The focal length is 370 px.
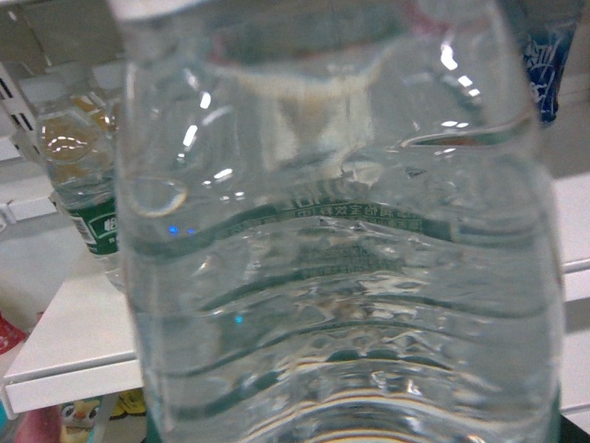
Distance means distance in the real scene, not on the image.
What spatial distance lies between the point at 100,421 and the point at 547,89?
32.04 inches

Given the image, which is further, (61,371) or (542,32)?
(542,32)

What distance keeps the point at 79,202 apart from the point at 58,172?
1.21 inches

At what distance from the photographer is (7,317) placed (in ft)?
2.364

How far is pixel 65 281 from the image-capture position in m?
0.447

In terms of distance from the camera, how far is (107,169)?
32.8 cm

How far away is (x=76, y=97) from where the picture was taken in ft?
1.030

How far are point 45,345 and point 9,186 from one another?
349 millimetres

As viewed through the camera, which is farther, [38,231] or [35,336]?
[38,231]

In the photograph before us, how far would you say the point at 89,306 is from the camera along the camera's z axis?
40.1 cm

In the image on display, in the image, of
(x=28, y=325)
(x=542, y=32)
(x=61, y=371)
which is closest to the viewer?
(x=61, y=371)

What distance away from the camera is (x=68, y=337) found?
368 mm

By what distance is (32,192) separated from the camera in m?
0.585

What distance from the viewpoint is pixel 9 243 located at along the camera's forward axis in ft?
2.068

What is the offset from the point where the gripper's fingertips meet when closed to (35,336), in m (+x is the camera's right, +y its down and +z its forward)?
(-0.285, 0.086, 0.276)

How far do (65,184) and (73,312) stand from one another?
155 millimetres

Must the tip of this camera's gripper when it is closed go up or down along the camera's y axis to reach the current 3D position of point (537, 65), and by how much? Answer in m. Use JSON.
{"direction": "up", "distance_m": 0.250}

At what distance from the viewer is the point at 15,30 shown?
470 millimetres

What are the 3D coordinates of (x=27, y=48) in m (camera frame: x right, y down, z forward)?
(-0.363, -0.242, 0.481)

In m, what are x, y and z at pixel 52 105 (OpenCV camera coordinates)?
(-0.207, -0.104, 0.302)

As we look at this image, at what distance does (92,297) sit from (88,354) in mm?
89

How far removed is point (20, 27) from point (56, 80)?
0.906ft

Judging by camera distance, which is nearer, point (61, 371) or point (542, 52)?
point (61, 371)

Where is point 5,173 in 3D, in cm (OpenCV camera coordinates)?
(-45.9, -8.9, 56.5)

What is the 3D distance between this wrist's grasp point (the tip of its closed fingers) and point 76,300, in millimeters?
412

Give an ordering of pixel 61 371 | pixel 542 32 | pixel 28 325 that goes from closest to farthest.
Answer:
pixel 61 371 < pixel 542 32 < pixel 28 325

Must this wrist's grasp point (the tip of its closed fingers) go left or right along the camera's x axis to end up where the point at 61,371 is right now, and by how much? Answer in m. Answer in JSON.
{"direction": "left", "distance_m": 0.234}
